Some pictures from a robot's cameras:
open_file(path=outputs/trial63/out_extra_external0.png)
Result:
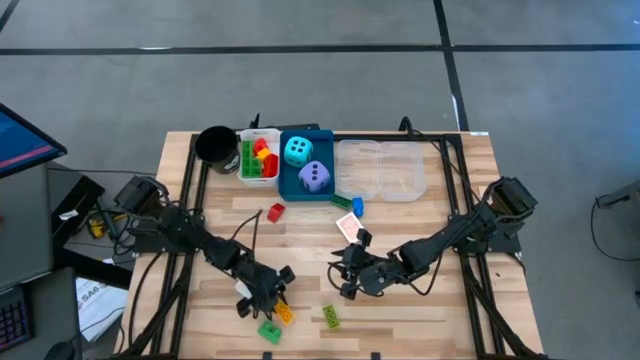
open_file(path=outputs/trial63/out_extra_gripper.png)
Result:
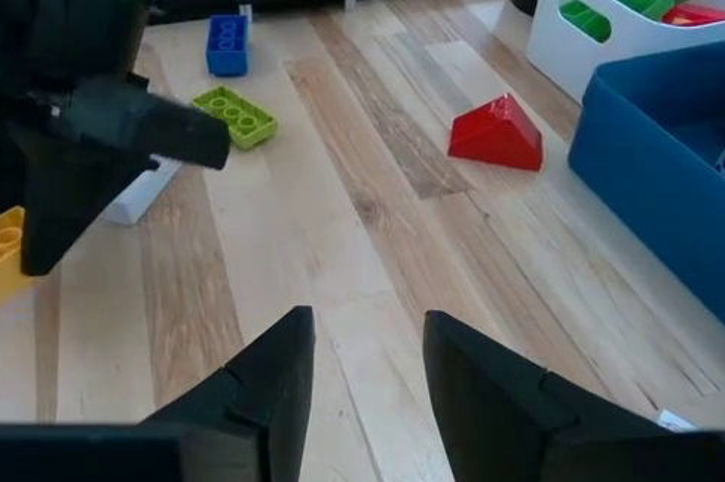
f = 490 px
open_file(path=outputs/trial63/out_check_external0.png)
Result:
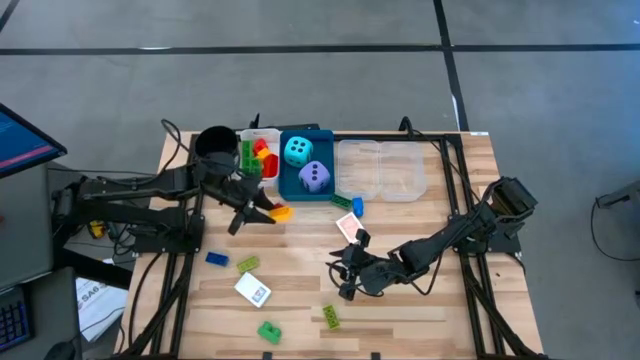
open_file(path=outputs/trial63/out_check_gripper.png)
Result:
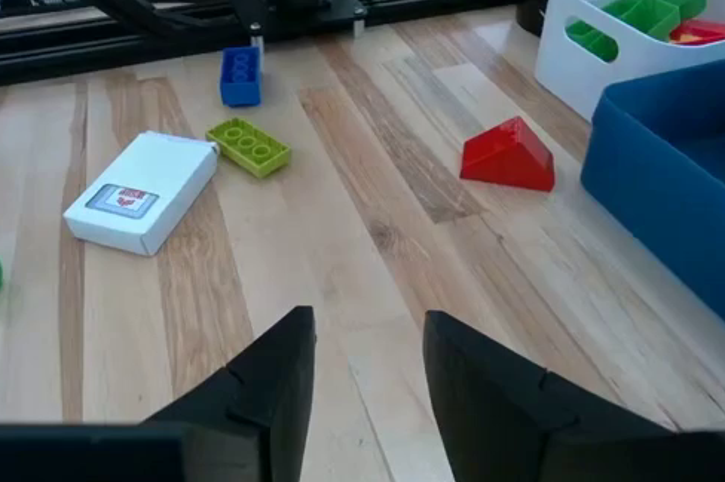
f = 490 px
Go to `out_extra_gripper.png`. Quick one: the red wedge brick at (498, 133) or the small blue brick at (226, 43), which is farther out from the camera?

the small blue brick

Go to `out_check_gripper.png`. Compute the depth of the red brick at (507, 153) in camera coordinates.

about 32.8 cm

